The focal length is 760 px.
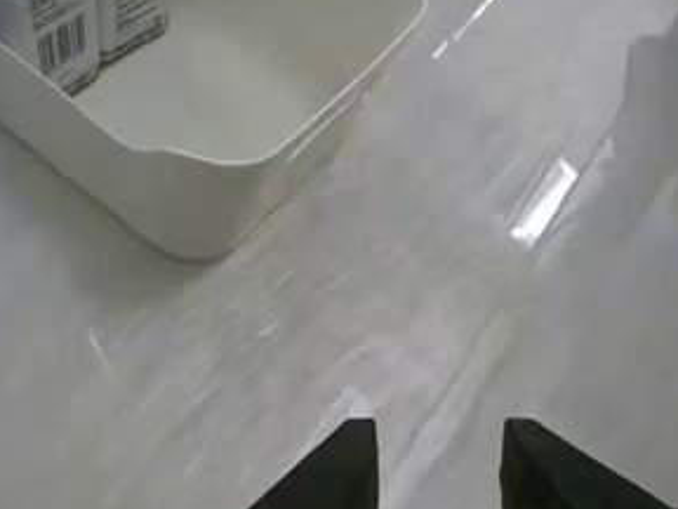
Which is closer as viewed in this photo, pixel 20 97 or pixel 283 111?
pixel 20 97

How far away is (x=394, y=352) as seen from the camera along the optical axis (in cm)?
31.7

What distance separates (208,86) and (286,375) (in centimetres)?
14.0

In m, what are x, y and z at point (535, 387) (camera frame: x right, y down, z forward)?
(0.086, 0.058, 0.325)

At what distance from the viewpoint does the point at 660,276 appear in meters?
0.375

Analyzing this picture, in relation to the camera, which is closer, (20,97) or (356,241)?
(20,97)

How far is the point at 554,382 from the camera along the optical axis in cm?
32.9

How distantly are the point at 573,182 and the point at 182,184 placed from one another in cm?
21.6

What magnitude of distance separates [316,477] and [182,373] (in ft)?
0.711

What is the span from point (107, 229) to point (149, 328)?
46mm

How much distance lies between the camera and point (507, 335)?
335mm

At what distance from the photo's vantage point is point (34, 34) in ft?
0.932

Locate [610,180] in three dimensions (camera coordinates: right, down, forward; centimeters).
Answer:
(14.3, -3.9, 39.8)

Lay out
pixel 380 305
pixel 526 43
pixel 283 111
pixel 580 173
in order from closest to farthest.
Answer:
pixel 380 305, pixel 283 111, pixel 580 173, pixel 526 43

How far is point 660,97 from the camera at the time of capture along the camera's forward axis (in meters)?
0.441

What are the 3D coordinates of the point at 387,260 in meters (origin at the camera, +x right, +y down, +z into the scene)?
(0.022, 0.003, 0.338)

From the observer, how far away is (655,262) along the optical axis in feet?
1.242

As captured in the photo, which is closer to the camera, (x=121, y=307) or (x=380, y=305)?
(x=121, y=307)

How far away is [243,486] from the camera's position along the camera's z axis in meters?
0.274

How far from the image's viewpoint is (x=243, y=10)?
36.4cm

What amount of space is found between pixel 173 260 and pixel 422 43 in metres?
0.186

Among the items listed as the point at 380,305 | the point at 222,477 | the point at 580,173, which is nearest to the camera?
the point at 222,477

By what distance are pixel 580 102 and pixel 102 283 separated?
272mm
